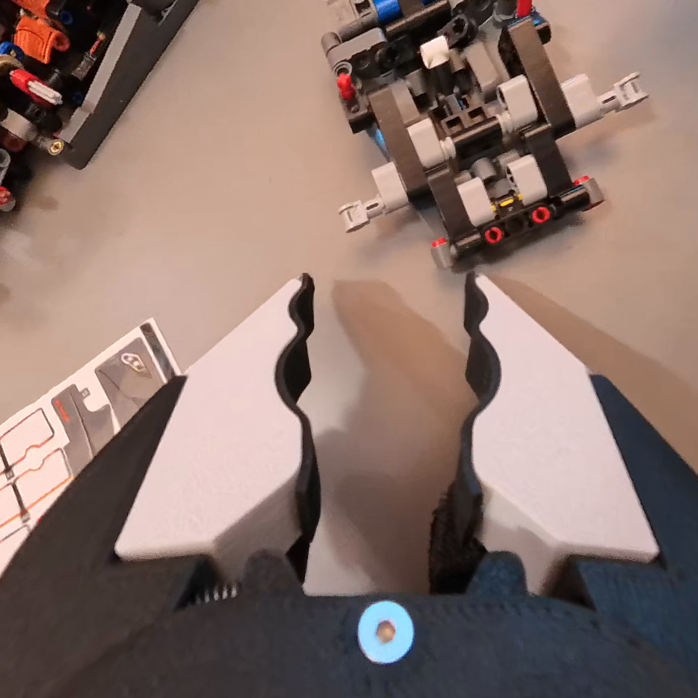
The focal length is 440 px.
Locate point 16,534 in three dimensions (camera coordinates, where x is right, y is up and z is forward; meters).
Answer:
(-0.126, -0.070, 0.189)

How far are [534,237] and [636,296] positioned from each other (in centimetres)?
3.8

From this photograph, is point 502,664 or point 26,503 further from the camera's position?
point 26,503

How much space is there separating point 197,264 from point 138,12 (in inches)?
4.34

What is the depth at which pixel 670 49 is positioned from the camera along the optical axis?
141 mm

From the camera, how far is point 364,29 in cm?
15.9

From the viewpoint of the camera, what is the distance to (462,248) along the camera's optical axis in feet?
0.447

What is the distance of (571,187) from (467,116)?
4.2 cm

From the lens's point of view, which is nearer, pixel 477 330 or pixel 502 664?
pixel 502 664

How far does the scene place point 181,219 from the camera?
18.9 cm

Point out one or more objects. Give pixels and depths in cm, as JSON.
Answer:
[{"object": "large assembly", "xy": [4, 42], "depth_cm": 19.0}, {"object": "small chassis", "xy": [461, 99], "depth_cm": 15.4}]

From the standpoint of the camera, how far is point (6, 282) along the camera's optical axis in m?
0.209

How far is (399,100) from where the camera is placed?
0.156 meters

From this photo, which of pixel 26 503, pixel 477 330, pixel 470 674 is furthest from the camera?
pixel 26 503

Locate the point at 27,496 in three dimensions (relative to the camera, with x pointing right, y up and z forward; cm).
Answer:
(-12.4, -5.6, 19.1)

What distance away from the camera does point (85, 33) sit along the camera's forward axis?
19.9 cm

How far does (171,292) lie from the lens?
0.609 ft

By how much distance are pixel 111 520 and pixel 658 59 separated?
0.207 metres
